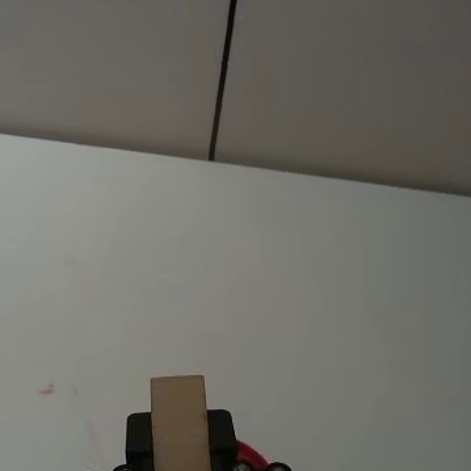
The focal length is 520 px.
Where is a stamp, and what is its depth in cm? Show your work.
Position in the image: (180, 450)
Edge pixels: (154, 455), (209, 452)
Apparent size = √((209 − 154)² + (455 − 452)²) = 55 px
True size ≈ 1.6 cm
Depth = focal length × true size ÷ apparent size = 520 × 1.6 ÷ 55 = 15.1 cm
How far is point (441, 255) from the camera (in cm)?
35.4
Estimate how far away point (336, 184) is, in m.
0.387
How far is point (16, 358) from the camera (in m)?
0.285
